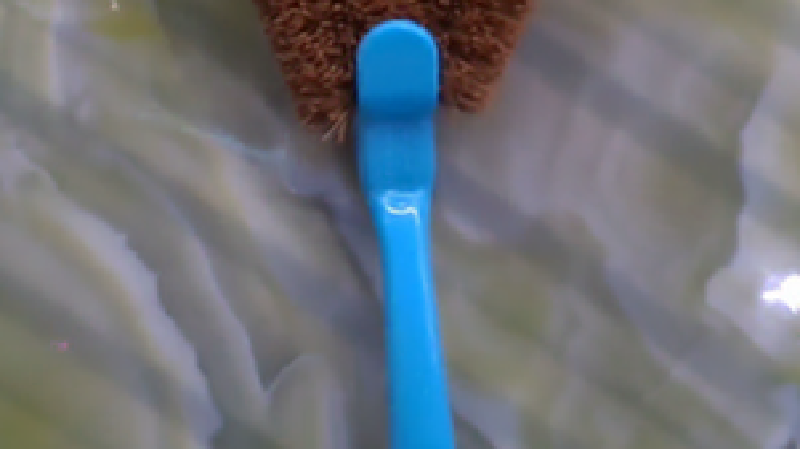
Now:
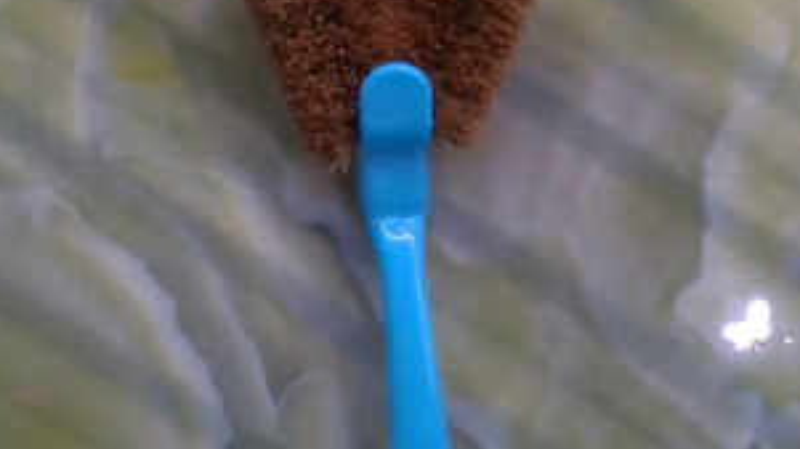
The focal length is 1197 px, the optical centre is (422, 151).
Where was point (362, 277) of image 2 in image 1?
[362, 254]
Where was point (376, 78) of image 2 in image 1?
[375, 37]
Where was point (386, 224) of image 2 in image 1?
[387, 198]
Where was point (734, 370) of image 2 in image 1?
[771, 362]
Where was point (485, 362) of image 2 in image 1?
[495, 349]
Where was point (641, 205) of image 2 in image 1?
[671, 180]
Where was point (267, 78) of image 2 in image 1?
[259, 35]
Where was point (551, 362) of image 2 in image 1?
[568, 350]
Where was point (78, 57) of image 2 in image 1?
[52, 9]
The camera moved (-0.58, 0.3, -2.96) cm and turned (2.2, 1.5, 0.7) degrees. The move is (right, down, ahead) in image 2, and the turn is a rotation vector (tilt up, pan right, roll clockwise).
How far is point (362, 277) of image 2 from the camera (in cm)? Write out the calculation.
In image 1: (362, 254)
Lens distortion: small
Corrected for the turn = (362, 254) rotated by (-2.2, -1.5, -0.7) degrees = (332, 302)
Parallax in x = 332 − 362 = -30 px
Pixels from centre = 332 − 422 = -90 px
Depth = (focal length × move right − pixels from centre × move ahead) ÷ parallax = (1197 × (-0.58) − (-90) × (-2.96)) ÷ (-30) = (-694.26 − 266.4) ÷ (-30) = -960.66 ÷ (-30) = 32.0 cm
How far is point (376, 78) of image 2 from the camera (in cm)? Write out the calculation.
In image 1: (375, 37)
Lens distortion: small
Corrected for the turn = (375, 37) rotated by (-2.2, -1.5, -0.7) degrees = (343, 84)
Parallax in x = 343 − 376 = -33 px
Pixels from centre = 343 − 422 = -79 px
Depth = (focal length × move right − pixels from centre × move ahead) ÷ parallax = (1197 × (-0.58) − (-79) × (-2.96)) ÷ (-33) = (-694.26 − 233.84) ÷ (-33) = -928.1 ÷ (-33) = 28.1 cm
